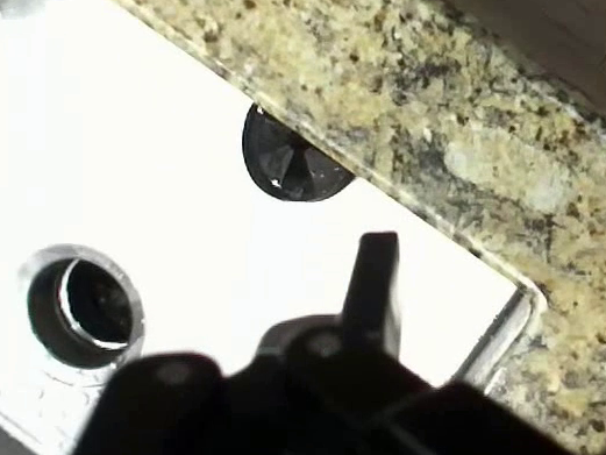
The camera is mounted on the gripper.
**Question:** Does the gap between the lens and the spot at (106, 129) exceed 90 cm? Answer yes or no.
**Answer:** no

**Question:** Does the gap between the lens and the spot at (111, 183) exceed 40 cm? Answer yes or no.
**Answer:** yes

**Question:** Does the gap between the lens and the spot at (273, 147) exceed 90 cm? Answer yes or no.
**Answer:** no

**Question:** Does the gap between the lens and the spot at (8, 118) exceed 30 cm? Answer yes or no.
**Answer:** yes

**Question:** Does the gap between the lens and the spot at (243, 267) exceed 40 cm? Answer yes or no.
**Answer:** yes

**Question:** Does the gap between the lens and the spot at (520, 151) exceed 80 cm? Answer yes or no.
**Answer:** no

